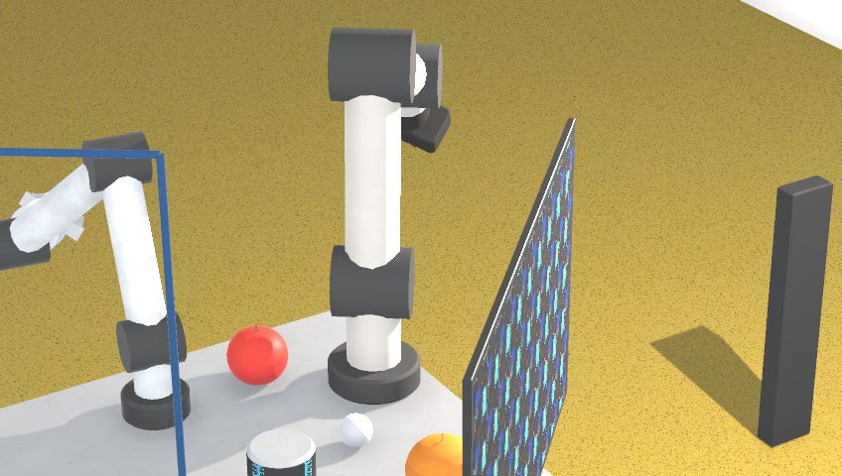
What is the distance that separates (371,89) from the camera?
7.762 feet

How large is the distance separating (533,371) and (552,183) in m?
0.188

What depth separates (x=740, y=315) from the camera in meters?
4.597

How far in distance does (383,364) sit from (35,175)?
9.671 ft

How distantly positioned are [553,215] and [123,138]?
1.941ft

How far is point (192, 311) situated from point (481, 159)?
3.434 feet

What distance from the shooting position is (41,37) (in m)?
6.124

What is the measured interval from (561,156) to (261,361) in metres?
0.567

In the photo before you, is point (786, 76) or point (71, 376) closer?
point (71, 376)

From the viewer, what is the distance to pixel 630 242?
4918 millimetres

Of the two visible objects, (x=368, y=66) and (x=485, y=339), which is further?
(x=368, y=66)

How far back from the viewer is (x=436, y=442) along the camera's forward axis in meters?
2.279

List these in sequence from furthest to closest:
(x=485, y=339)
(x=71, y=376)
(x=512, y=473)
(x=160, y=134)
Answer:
(x=160, y=134), (x=71, y=376), (x=512, y=473), (x=485, y=339)

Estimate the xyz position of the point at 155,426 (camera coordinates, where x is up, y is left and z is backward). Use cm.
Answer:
(-22.4, 31.4, -244.1)

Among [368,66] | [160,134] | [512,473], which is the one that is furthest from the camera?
[160,134]

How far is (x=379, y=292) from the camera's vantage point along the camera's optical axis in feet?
7.997

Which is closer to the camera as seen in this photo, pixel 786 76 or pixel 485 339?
pixel 485 339

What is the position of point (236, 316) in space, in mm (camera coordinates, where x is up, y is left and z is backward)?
(-176, 411, -4606)

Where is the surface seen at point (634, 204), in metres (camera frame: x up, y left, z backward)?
(0.082, -0.529, -5.099)

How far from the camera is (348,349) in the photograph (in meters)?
2.511

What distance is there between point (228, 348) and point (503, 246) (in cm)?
242.5

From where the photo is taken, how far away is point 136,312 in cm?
241.1

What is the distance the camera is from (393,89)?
2.363m
